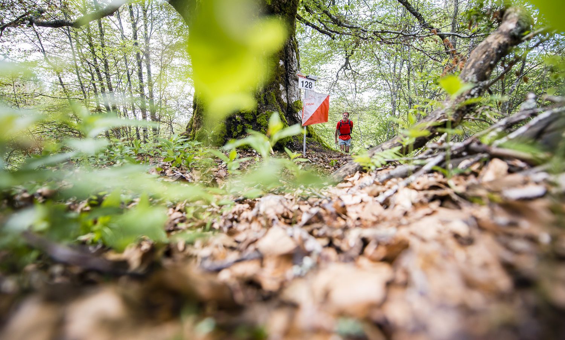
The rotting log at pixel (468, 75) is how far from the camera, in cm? 184.1 cm
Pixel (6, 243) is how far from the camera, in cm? 90.9 cm
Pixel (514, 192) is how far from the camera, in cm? 100.3 cm
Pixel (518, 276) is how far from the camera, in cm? 79.5 cm
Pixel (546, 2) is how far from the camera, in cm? 64.6 cm
